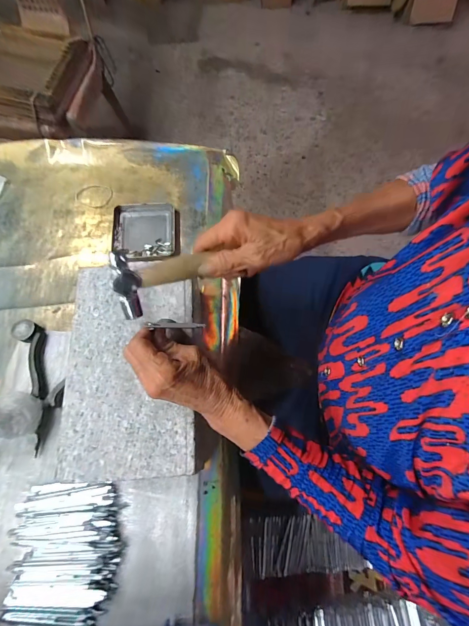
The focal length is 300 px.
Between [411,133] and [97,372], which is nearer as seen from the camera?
[97,372]

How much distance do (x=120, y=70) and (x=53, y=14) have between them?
0.564 m

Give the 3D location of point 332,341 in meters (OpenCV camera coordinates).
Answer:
(0.123, 0.036, 0.360)

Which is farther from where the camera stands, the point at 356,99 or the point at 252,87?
the point at 252,87

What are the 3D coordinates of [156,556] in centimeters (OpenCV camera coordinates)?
(-8.9, 28.0, 33.1)

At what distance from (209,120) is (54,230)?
3.746 feet

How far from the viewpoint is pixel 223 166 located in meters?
0.550

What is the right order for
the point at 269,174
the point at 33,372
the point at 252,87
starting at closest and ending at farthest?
the point at 33,372 < the point at 269,174 < the point at 252,87

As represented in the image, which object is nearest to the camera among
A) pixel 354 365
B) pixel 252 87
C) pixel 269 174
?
pixel 354 365

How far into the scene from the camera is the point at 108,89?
3.664 feet

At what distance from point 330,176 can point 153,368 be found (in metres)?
1.210

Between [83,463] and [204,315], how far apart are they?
0.738 ft

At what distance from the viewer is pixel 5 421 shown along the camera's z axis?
0.347 meters

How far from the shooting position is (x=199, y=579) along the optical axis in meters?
0.323

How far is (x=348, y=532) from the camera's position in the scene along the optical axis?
251 millimetres

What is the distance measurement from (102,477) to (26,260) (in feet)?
1.210

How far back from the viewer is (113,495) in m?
0.354

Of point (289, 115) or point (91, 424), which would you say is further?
point (289, 115)

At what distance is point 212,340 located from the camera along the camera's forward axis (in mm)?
426

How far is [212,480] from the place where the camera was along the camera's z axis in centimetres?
36.7

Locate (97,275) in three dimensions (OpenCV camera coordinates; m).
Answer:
(-0.169, -0.045, 0.380)

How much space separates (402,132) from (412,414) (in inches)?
59.21

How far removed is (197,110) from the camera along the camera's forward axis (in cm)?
138.9
